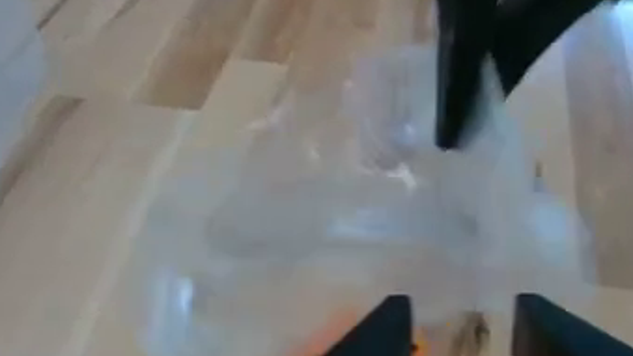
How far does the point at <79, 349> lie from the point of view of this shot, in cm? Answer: It's roughly 27.4 centimeters from the lens.
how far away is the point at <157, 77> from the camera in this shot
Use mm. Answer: Looks like 395 millimeters.
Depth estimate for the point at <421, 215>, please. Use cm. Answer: 31.3 centimeters or so.
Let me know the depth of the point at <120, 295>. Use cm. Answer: 29.1 centimeters from the camera.
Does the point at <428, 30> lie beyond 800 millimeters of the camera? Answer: no
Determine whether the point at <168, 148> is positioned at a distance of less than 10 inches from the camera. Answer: no
